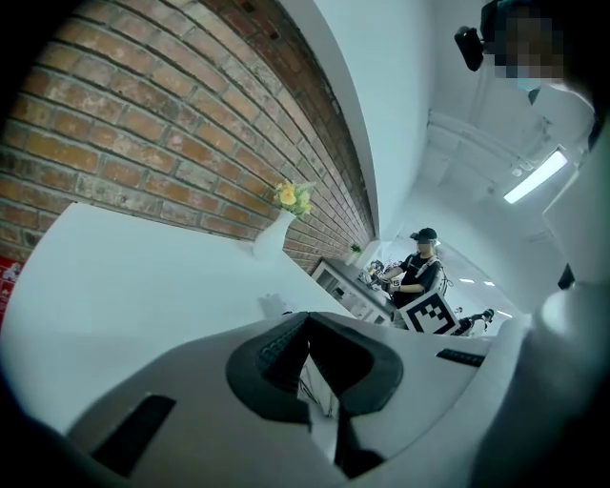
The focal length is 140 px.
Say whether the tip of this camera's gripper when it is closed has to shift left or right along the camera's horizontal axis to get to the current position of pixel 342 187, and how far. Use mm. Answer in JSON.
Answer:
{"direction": "right", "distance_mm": 222}

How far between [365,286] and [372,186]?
85.0 cm

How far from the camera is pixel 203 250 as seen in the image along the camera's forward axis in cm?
33.6

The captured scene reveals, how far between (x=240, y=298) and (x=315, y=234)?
0.714m

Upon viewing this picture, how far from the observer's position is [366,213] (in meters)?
1.495

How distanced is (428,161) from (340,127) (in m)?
2.629

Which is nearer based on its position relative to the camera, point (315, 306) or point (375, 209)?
point (315, 306)

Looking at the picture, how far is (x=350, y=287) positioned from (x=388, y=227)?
2.046 m

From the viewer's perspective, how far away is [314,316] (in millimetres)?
96

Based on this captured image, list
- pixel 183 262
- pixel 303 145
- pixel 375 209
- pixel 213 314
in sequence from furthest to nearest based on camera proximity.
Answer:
pixel 375 209
pixel 303 145
pixel 183 262
pixel 213 314

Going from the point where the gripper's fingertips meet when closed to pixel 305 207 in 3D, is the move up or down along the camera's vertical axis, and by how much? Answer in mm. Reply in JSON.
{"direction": "up", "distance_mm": 177}

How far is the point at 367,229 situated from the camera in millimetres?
1937

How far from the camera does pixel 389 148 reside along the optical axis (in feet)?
2.372

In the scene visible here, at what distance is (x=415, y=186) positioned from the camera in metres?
2.460

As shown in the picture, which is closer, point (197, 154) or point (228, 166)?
point (197, 154)

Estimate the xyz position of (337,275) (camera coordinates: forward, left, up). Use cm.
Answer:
(115.4, -26.0, -27.1)

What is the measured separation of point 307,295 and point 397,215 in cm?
293.3

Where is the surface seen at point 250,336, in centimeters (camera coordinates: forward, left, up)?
(6.7, 3.1, -5.1)

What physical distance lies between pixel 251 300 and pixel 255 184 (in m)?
0.367

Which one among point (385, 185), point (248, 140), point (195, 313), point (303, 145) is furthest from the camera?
point (385, 185)

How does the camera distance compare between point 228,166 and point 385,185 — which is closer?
point 228,166

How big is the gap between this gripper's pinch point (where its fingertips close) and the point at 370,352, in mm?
59

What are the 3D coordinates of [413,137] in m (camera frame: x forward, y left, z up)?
(0.968, -0.989, 0.980)

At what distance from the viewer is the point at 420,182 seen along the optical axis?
7.899ft

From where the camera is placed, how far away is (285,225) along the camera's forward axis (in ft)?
1.608

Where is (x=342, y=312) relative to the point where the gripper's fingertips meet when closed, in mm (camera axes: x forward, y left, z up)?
(397, -130, -209)

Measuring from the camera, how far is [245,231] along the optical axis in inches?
20.86
